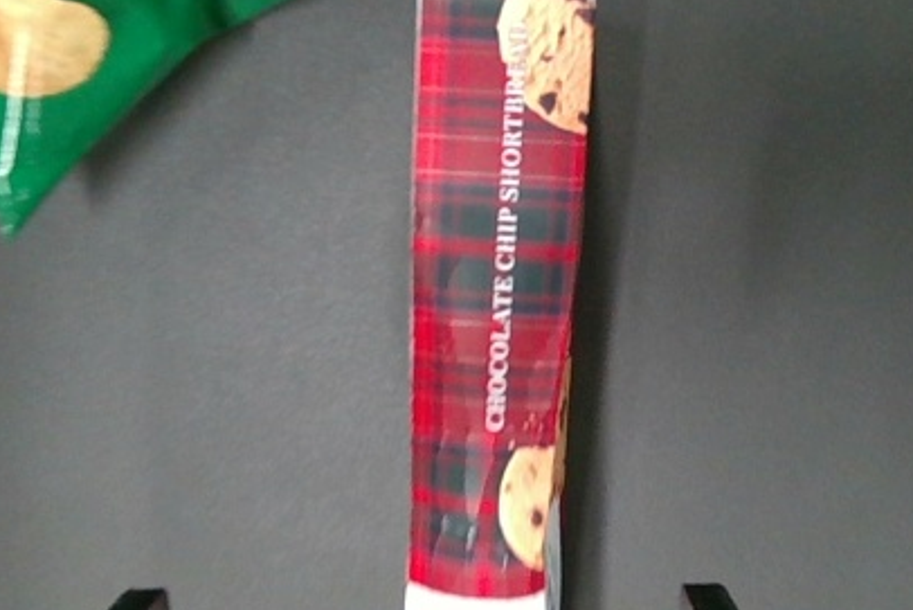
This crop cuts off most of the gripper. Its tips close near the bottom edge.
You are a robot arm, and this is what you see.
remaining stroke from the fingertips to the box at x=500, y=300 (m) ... 0.046
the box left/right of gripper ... right
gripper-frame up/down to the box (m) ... 0.047 up
